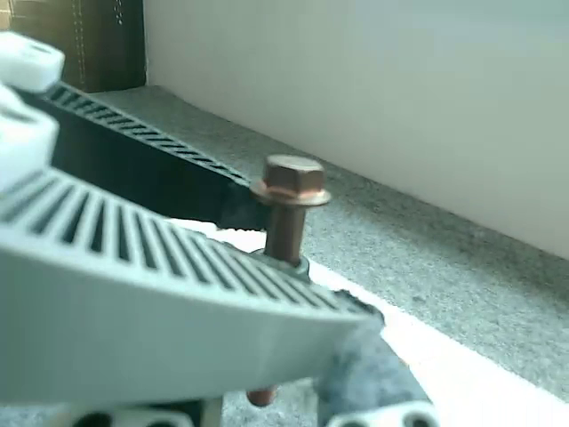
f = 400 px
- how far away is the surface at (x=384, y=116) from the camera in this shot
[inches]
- about 18.7 inches
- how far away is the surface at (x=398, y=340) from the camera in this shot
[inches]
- about 11.3 inches
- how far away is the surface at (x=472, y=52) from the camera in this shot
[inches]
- about 15.6 inches
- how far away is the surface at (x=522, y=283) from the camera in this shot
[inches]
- about 14.4 inches
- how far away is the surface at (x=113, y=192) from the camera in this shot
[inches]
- about 3.8 inches
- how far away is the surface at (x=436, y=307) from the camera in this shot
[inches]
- about 12.7 inches
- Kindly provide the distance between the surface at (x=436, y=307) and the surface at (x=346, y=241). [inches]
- about 4.0 inches
